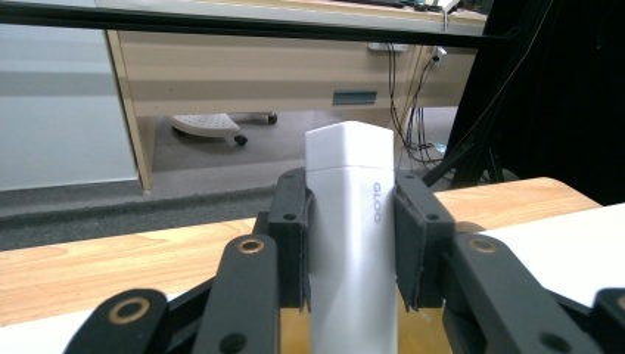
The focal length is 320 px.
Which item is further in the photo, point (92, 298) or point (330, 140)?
point (92, 298)

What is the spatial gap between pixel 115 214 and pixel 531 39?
1636mm

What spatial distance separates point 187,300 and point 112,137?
1.30 metres

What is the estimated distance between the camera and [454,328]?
0.225 feet

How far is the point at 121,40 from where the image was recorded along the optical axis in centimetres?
101.6

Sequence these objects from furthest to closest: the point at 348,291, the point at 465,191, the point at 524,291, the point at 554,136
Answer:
the point at 554,136 → the point at 465,191 → the point at 348,291 → the point at 524,291

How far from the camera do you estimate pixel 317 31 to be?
0.88 meters

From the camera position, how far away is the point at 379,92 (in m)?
1.44

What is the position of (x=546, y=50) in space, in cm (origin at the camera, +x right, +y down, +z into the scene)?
(85.4, -46.2, 116.1)

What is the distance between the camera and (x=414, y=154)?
1.82 m

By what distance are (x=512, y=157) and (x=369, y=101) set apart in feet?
2.22

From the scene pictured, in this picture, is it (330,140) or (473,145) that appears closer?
(330,140)

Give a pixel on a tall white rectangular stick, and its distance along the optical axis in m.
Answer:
(351, 221), 0.087 m

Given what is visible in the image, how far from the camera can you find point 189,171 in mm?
1483

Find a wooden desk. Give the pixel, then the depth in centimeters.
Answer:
[243,67], 119.2 centimeters

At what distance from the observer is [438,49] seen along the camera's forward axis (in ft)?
4.56

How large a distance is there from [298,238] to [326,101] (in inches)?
53.40

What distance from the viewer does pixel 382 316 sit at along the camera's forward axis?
87 millimetres

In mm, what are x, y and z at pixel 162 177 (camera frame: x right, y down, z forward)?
(-670, 2, 1425)
